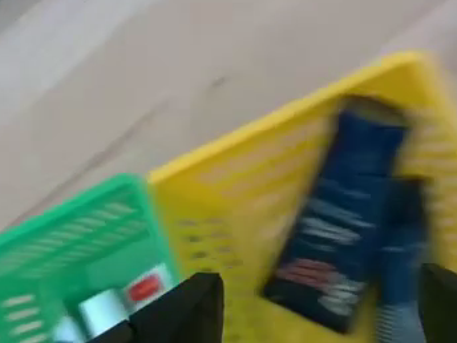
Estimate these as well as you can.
To touch the green basket seen at (23,309), the robot must shift its gripper 13.9 centimetres left, 6.7 centimetres down and 8.7 centimetres forward.
